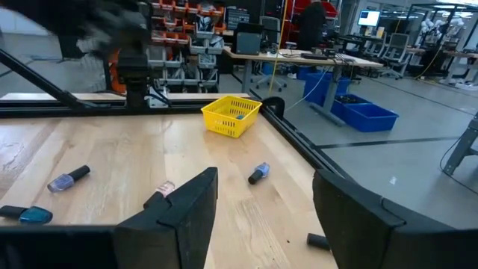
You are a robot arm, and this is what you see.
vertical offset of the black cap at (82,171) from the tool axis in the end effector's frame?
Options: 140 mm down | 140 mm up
140 mm down
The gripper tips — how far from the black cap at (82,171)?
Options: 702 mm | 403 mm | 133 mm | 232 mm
403 mm
